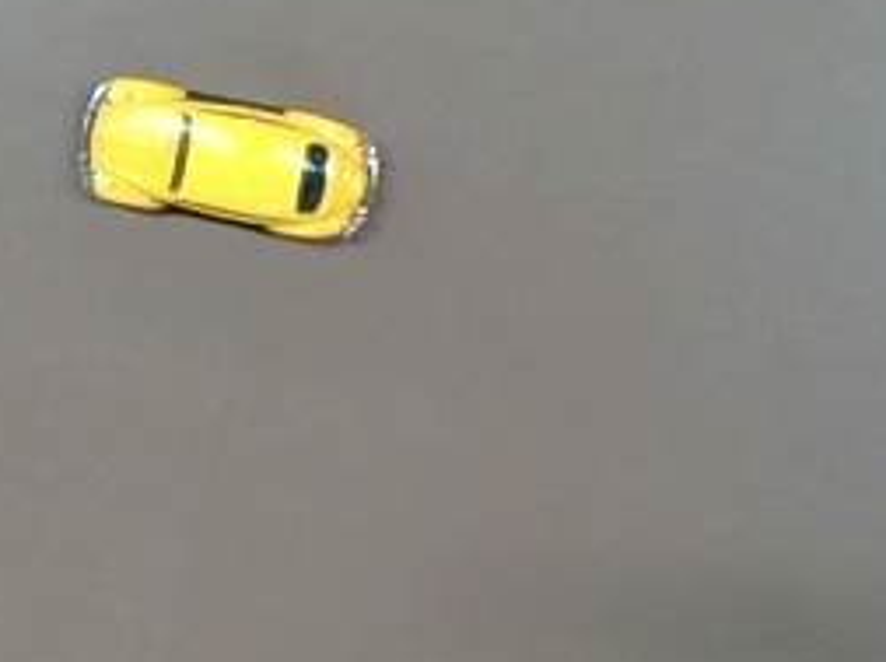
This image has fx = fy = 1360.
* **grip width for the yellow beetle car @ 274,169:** 4.1 centimeters
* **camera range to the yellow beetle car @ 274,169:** 49.9 centimeters
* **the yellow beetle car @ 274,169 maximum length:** 11.1 centimeters
